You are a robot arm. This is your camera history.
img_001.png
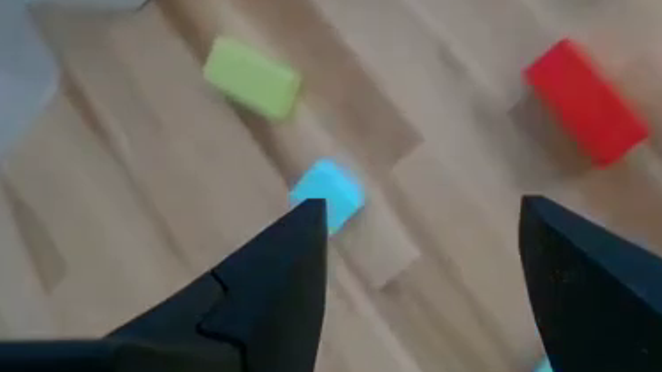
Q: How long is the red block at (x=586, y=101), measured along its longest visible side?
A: I make the red block at (x=586, y=101) about 6.2 cm.
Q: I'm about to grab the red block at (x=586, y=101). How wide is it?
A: Somewhere near 3.2 cm.
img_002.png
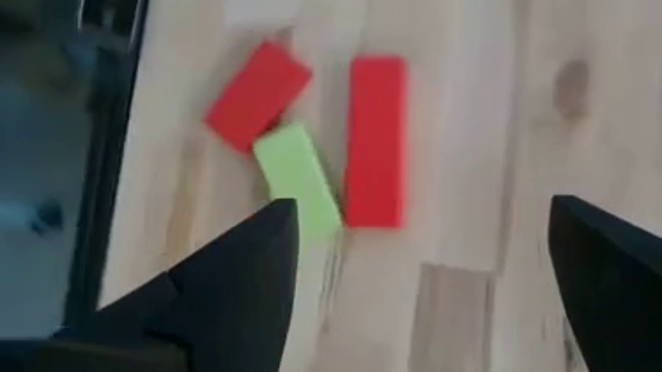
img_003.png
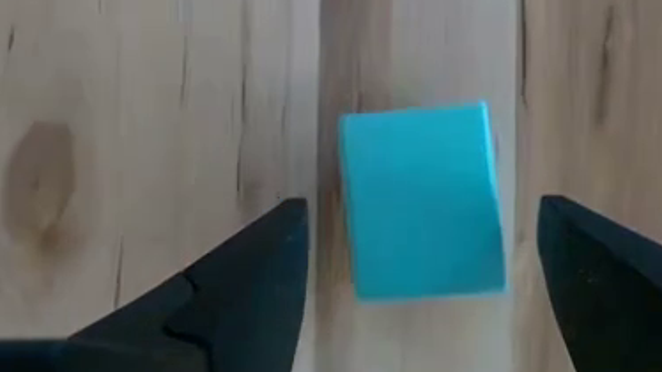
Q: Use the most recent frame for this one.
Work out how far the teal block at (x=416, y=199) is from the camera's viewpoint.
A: Close to 11.4 cm.
